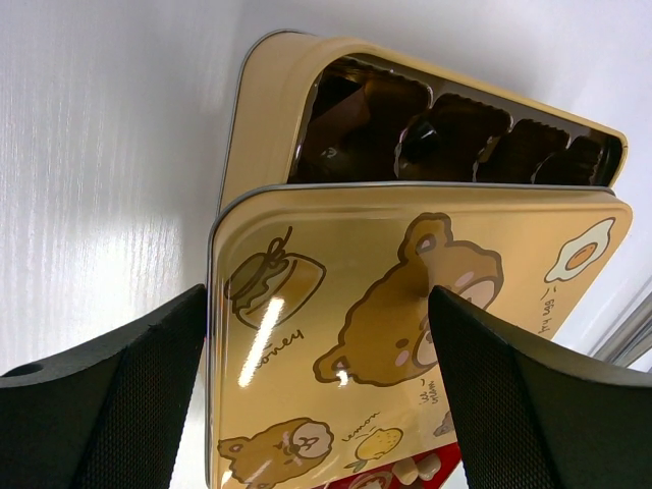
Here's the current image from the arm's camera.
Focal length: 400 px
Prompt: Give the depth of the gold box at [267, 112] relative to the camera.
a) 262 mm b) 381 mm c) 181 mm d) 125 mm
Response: d

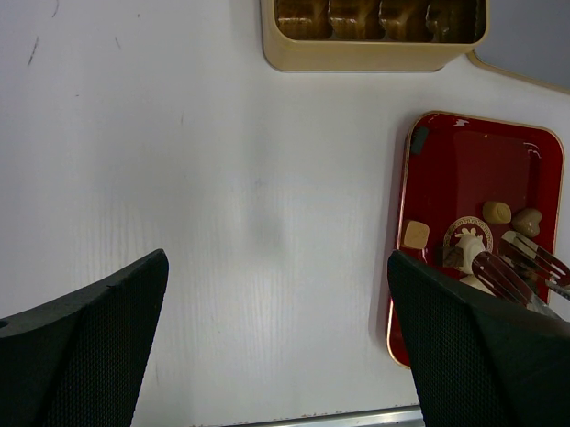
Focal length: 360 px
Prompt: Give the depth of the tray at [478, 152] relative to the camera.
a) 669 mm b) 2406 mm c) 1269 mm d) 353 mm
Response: d

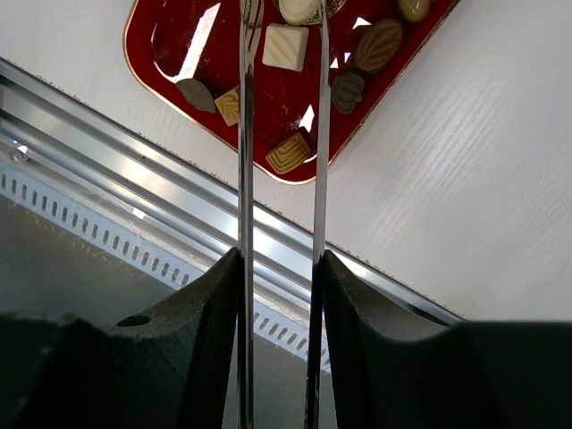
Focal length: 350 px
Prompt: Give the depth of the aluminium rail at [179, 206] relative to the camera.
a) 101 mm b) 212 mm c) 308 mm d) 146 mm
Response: c

